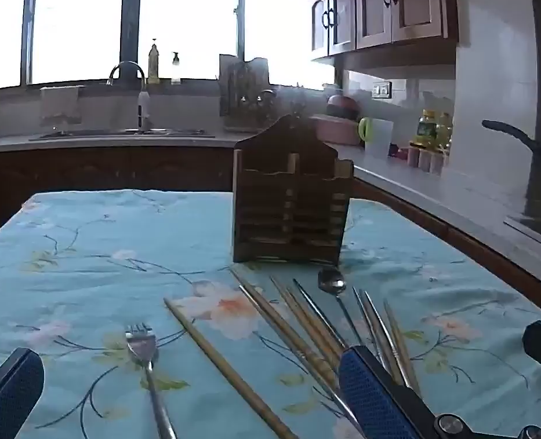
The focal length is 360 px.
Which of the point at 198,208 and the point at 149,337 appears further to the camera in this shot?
the point at 198,208

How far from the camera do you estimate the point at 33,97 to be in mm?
1711

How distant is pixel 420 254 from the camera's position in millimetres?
519

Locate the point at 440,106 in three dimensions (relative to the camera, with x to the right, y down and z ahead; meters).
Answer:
(0.754, -0.481, 1.367)

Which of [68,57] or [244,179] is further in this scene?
[68,57]

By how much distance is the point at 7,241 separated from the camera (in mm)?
497

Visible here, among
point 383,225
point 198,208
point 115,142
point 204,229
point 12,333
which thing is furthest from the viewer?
point 115,142

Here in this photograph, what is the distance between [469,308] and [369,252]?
188 mm

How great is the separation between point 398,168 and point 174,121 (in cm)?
126.1

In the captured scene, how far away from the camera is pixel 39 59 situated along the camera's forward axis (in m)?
1.732

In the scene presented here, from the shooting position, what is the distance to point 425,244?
1.867 feet

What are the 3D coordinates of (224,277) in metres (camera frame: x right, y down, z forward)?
(-0.054, 0.069, 0.422)

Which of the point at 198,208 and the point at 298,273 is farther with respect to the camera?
the point at 198,208

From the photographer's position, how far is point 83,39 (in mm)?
1784

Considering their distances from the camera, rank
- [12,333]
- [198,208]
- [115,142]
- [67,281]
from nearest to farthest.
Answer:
[12,333] → [67,281] → [198,208] → [115,142]

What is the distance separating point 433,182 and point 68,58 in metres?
2.065

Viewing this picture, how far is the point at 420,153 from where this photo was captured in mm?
1269

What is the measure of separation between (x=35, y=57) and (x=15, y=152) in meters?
0.986

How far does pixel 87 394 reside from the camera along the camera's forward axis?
0.684 ft

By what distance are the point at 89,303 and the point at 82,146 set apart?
3.822 ft

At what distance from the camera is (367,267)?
1.530ft

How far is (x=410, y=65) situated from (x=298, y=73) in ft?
2.691

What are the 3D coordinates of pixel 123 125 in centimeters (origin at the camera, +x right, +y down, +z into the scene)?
(-79.0, -53.6, 181.2)
